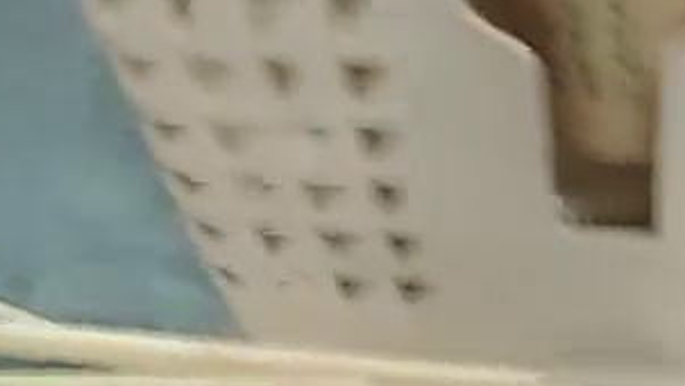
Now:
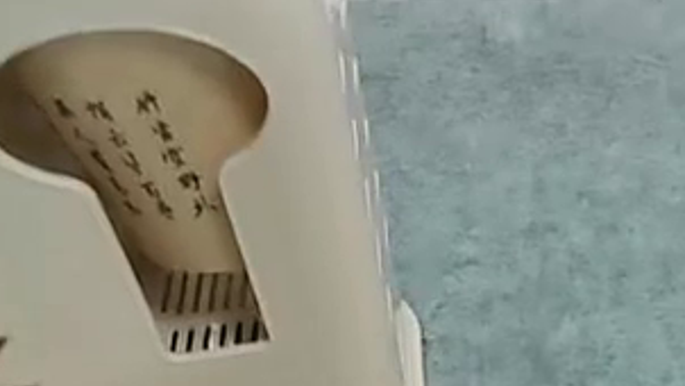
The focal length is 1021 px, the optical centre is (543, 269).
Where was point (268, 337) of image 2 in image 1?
[654, 229]
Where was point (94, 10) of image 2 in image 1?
out of view
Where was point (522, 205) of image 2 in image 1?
out of view
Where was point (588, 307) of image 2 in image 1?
out of view
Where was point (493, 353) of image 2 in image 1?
out of view
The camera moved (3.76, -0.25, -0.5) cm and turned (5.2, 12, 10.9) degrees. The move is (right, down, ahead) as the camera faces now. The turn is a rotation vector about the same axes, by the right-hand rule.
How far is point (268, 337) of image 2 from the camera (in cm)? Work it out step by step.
Match in image 1: (654, 229)
Lens distortion: small
Without the rotation = (654, 229) rotated by (-5.2, -12, -10.9) degrees = (440, 322)
Disparity in x = 440 − 268 = 172 px
Pixels from centre = 440 − 543 = -103 px
Depth = (focal length × move right − pixels from centre × move ahead) / disparity = (1021 × 3.76 − (-103) × (-0.5)) / 172 = (3838.96 − 51.5) / 172 = 3787.46 / 172 = 22.0 cm
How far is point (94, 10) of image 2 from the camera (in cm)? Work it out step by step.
Match in image 1: out of view, so can't triangulate
Depth by eye ≈ 16.6 cm
